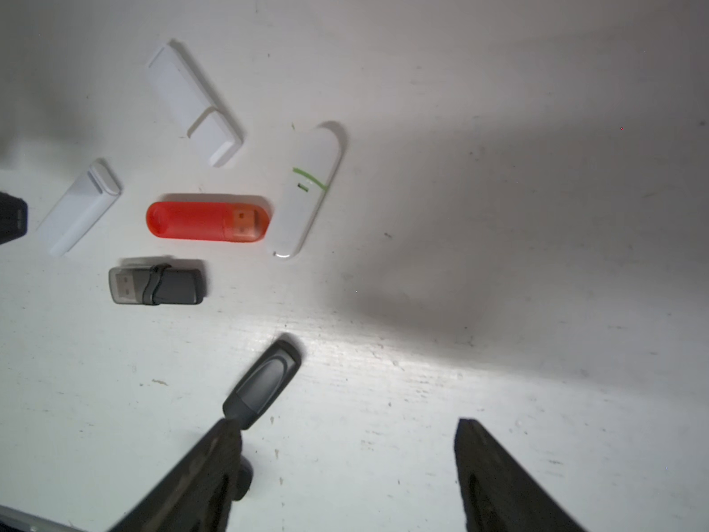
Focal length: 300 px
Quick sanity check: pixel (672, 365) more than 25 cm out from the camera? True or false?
False
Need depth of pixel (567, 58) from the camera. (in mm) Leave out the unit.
115
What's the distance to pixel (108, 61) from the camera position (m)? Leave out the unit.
0.139
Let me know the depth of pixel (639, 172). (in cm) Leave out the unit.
11.8
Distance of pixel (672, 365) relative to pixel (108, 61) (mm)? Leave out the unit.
280
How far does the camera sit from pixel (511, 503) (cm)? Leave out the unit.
6.6
